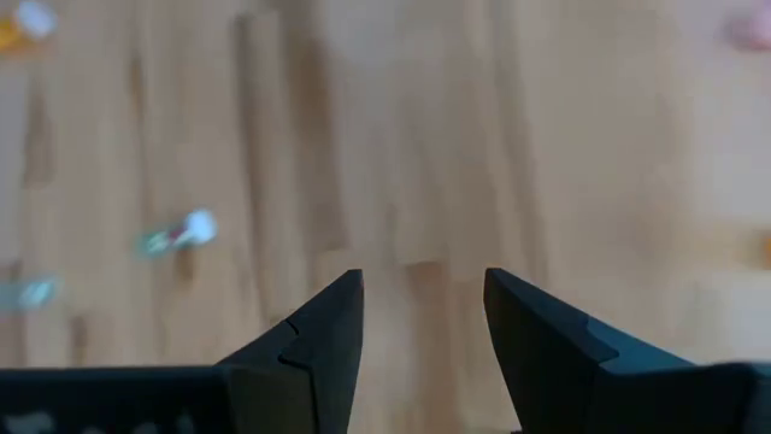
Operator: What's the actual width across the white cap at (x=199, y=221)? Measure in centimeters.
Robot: 2.5 cm
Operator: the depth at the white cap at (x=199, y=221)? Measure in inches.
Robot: 13.1 in
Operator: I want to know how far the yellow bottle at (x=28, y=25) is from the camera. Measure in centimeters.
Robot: 35.5 cm
